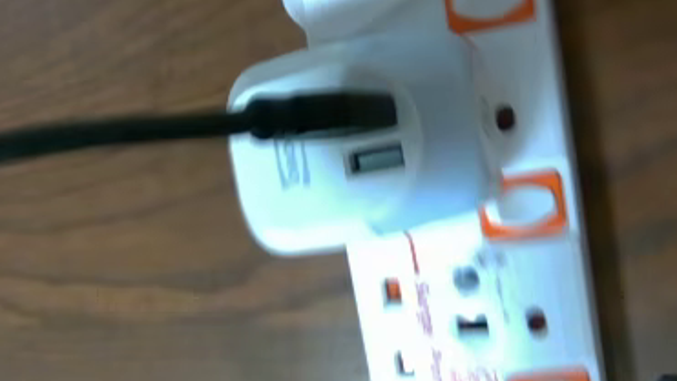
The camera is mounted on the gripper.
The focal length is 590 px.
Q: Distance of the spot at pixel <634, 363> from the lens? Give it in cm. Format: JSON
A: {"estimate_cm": 17.5}
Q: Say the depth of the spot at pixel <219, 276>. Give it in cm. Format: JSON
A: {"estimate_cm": 24.2}
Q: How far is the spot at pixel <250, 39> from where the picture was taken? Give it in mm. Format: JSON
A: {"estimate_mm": 222}
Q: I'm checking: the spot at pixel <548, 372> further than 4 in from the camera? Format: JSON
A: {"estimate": true}
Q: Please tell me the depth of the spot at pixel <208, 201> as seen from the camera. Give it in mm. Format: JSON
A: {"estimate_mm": 240}
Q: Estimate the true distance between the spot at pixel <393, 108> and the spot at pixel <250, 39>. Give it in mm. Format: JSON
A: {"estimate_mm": 108}
